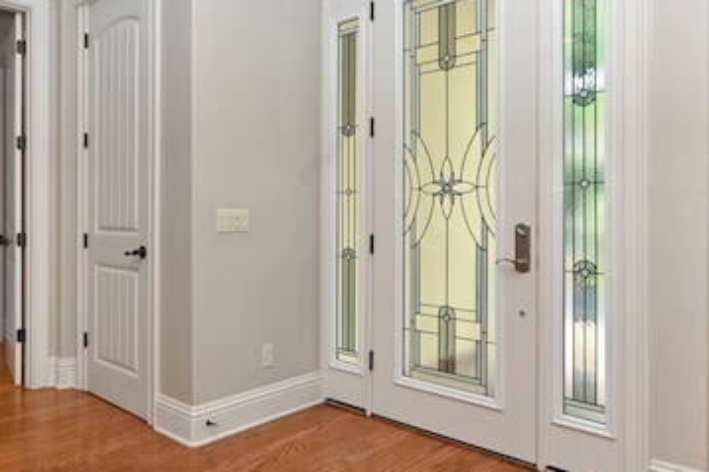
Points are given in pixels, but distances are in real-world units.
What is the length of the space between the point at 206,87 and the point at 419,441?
2.04 m

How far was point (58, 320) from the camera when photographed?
373 centimetres

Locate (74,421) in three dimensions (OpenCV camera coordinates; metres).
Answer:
(-1.55, 1.02, 3.12)

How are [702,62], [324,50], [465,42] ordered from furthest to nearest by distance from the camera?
[324,50] > [465,42] > [702,62]

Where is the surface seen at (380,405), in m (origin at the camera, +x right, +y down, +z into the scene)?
(0.13, 0.91, 3.20)

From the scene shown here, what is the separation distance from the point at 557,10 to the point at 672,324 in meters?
1.35

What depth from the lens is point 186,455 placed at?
2.73 metres

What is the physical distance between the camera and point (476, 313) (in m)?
2.83

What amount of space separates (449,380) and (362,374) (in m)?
0.54

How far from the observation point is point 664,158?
2256 mm

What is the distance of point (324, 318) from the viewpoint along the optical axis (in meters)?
3.43

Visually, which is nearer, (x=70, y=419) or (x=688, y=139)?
(x=688, y=139)

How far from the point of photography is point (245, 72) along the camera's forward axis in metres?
2.98

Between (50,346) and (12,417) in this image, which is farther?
(50,346)

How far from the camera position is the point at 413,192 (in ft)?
9.97

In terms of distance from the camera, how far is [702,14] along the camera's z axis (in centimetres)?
216

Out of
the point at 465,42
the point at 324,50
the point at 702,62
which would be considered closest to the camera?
the point at 702,62

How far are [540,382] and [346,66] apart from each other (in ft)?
6.41

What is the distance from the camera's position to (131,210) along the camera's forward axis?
3218mm

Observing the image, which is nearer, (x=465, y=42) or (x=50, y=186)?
(x=465, y=42)

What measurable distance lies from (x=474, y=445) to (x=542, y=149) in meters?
1.41

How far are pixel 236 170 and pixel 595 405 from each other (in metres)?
1.97

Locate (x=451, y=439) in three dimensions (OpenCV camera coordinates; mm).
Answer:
(459, 987, 2914)
